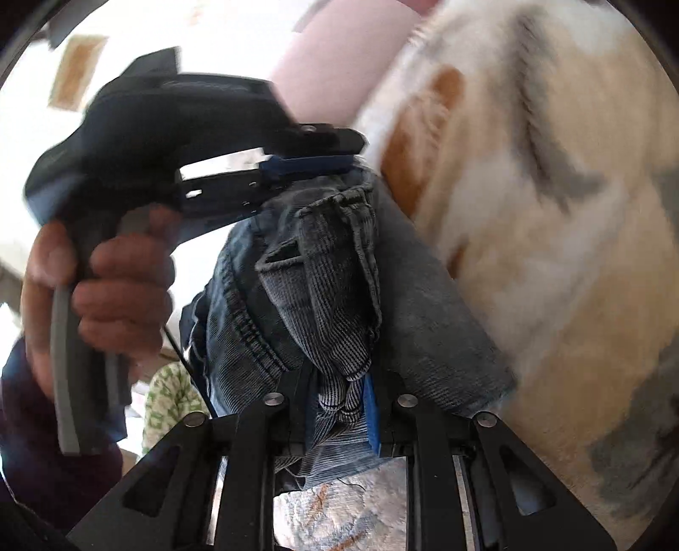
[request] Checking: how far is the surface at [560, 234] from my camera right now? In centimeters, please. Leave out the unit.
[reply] 6.2
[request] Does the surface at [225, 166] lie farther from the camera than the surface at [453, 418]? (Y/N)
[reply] Y
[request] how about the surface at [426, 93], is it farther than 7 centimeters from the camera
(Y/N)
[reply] Y
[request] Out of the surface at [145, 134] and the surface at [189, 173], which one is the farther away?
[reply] surface at [189, 173]
